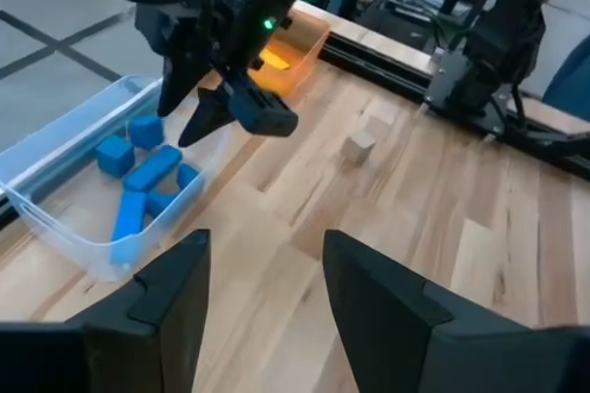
**Question:** In a mirrored copy of this image, which would be further left, the blue cube at (115, 155) or the plain light-wood block at (359, 144)?
a) the blue cube b) the plain light-wood block
**Answer:** b) the plain light-wood block

**Question:** If you widened the canvas to add room next to the plain light-wood block at (359, 144) on the side away from the blue cube at (115, 155), which edge would you extend, right or left?
a) right b) left
**Answer:** a) right

